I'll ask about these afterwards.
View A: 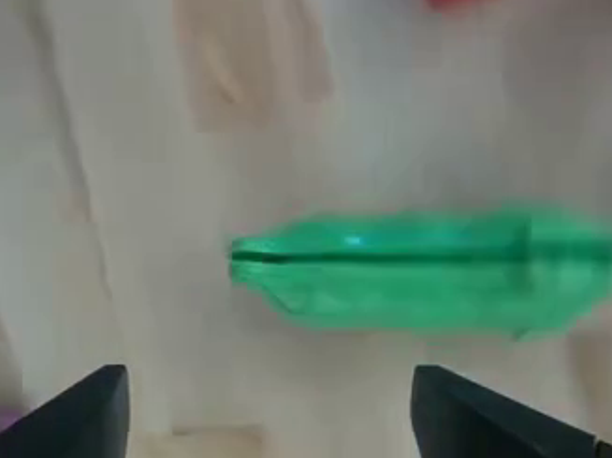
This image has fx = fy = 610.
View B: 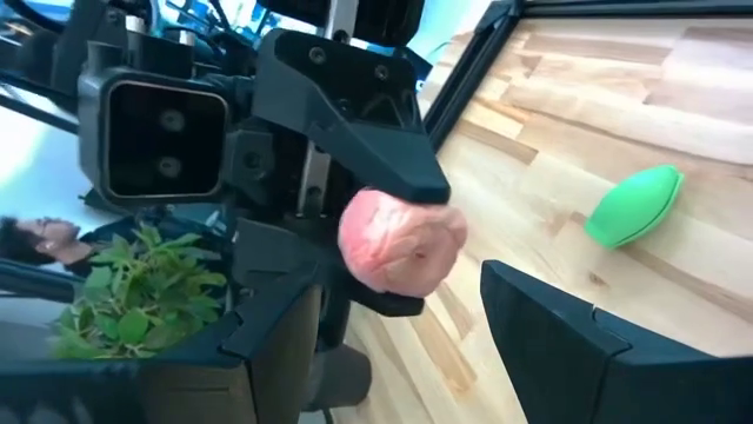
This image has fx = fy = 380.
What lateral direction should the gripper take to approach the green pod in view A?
right
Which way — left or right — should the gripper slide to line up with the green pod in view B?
right
